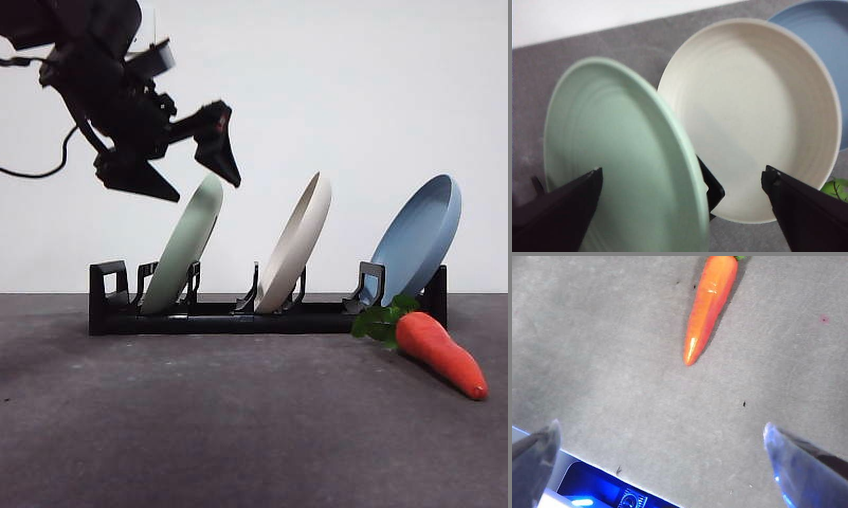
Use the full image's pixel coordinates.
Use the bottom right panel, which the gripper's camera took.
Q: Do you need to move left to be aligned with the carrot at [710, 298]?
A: nope
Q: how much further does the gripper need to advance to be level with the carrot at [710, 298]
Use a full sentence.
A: Measured along the approach axis, the fingertips are short of the carrot at [710, 298] by 23.9 cm.
